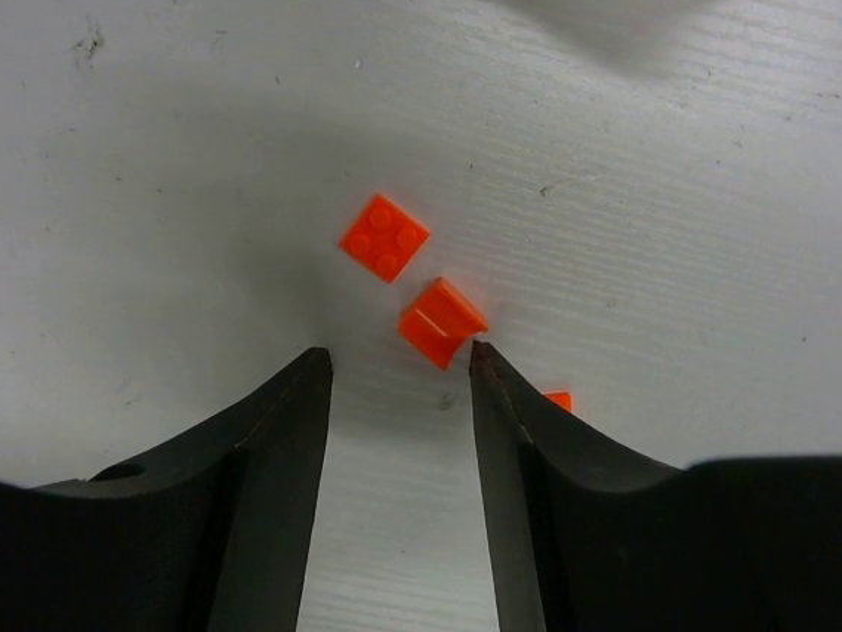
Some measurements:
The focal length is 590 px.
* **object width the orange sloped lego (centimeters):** 1.8
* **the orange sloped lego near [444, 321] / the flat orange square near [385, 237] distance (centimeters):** 2.6
